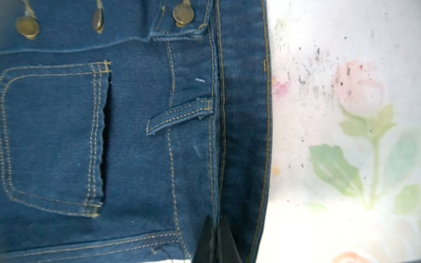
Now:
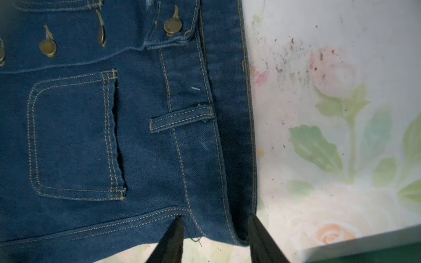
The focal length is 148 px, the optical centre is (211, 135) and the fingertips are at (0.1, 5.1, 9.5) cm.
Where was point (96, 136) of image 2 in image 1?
[81, 138]
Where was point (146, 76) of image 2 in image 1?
[152, 73]
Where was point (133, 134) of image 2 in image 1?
[129, 138]
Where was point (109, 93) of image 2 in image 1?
[102, 89]
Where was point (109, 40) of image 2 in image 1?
[108, 27]
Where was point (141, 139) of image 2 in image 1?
[138, 143]
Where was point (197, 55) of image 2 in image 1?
[210, 49]
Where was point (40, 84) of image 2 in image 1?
[13, 71]
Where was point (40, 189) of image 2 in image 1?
[12, 193]
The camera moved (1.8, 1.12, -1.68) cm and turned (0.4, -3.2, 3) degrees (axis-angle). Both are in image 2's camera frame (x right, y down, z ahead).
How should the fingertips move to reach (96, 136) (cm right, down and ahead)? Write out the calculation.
Same point in image 1: (81, 138)
Lens distortion: small
Without the rotation = (81, 138) rotated by (-0.4, 3.2, -3) degrees = (95, 145)
Shift in y = 145 - 136 = 9 px, too small to triangulate
Depth by eye ≈ 15.5 cm
Right of the camera = (x - centre x) * depth / focal length = (96 - 211) * 15.5 / 148 = -12.0 cm
Down from the camera = (y - centre y) * depth / focal length = (136 - 135) * 15.5 / 148 = 0.1 cm
From the fingertips = (right, down, depth) - fingertips = (-12.0, 0.1, 15.5) - (0.1, 5.1, 9.5) = (-12.1, -5.0, 6.0) cm
Between the fingers? no
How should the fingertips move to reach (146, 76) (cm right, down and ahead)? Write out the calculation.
Same point in image 1: (152, 73)
Lens distortion: small
Without the rotation = (152, 73) rotated by (-0.4, 3.2, -3) degrees = (158, 78)
Shift in x = 158 - 146 = 12 px
Pixels from centre = 158 - 211 = -53 px
Depth = (focal length * move right - pixels from centre * move ahead) / shift = (148 * 1.8 - (-53) * (-1.68)) / 12 = (266.4 - 89.04) / 12 = 177.36 / 12 = 14.8 cm
Right of the camera ≈ -6.6 cm
Down from the camera ≈ -5.5 cm
From the fingertips = (right, down, depth) - fingertips = (-6.6, -5.5, 14.8) - (0.1, 5.1, 9.5) = (-6.7, -10.6, 5.3) cm
Between the fingers? no
